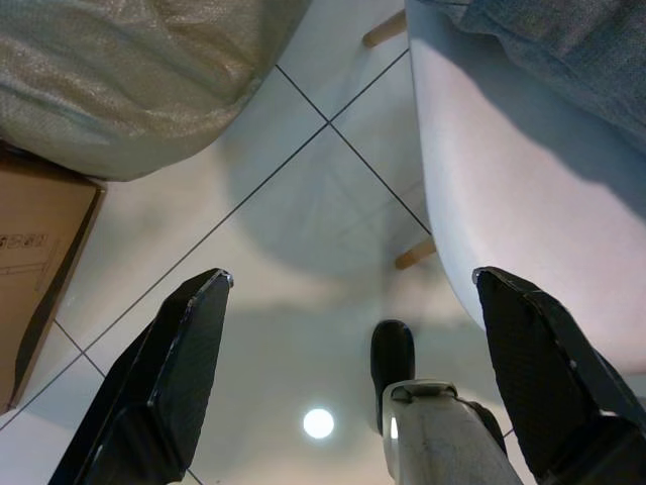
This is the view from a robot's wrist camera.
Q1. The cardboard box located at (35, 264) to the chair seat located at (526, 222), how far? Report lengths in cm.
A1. 65.3

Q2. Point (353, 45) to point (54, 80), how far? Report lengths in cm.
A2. 44.5

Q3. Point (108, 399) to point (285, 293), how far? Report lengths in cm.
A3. 62.6

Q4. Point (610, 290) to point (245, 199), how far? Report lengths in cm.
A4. 53.9

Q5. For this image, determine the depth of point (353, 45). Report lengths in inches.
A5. 26.5

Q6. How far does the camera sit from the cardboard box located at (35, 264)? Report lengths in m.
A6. 0.604

